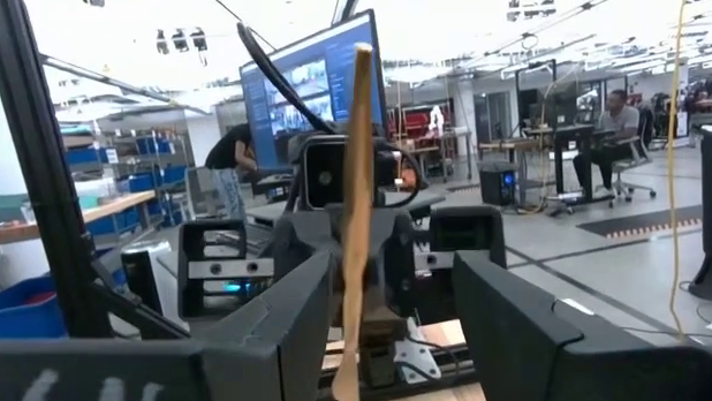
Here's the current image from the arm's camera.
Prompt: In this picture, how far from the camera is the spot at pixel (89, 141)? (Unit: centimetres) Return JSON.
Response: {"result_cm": 463.0}

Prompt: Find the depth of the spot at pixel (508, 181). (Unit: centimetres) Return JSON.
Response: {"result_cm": 478.4}

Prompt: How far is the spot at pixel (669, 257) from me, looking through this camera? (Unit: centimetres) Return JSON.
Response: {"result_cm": 284.0}

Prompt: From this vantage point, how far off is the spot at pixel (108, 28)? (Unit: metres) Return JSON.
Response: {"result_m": 4.186}

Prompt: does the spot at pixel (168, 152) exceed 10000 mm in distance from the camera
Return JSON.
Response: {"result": false}

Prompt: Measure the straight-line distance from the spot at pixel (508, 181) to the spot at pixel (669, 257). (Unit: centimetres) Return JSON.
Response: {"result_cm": 211.3}

